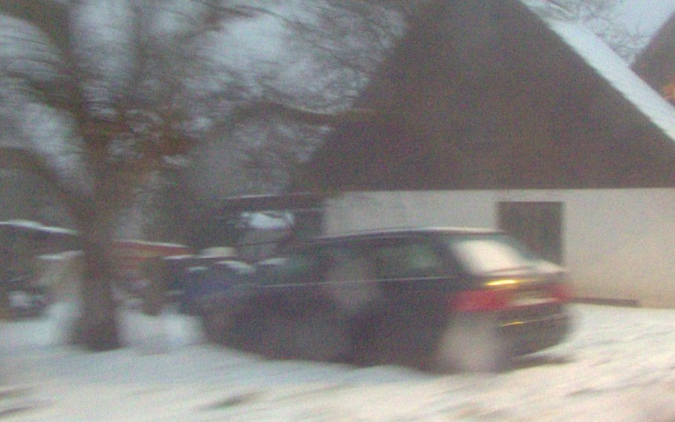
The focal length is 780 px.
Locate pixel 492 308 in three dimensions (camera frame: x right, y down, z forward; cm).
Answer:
(129, 79, 677)

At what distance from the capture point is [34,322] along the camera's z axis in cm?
1356

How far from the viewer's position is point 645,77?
20289mm

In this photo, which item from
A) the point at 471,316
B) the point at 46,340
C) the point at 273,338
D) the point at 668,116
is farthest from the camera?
the point at 668,116

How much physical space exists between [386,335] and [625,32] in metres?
26.7

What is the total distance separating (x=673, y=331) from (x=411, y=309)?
4432mm

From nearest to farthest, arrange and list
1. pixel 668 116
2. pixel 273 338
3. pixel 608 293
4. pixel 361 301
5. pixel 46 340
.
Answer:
pixel 361 301 → pixel 273 338 → pixel 46 340 → pixel 668 116 → pixel 608 293

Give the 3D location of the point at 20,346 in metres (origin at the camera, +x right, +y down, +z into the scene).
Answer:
(-4.09, 1.69, 9.71)

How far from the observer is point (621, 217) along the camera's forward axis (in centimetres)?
1655

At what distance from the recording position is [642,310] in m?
14.0

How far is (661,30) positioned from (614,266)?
7.61m

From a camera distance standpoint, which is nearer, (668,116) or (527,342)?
(527,342)

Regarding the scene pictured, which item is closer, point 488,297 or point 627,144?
point 488,297

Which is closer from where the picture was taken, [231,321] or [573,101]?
[231,321]

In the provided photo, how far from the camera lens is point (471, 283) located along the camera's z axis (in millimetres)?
6719

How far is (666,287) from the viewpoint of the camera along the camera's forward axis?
1615 centimetres

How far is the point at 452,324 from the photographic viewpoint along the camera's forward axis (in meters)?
6.68

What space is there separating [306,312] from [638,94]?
34.6 feet

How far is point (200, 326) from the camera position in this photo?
31.2 feet

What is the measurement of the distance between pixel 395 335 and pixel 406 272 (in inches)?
22.3

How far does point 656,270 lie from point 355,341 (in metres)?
10.5

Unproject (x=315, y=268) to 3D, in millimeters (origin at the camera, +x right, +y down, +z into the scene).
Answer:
(-238, 577, 8039)

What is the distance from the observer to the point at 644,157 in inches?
639
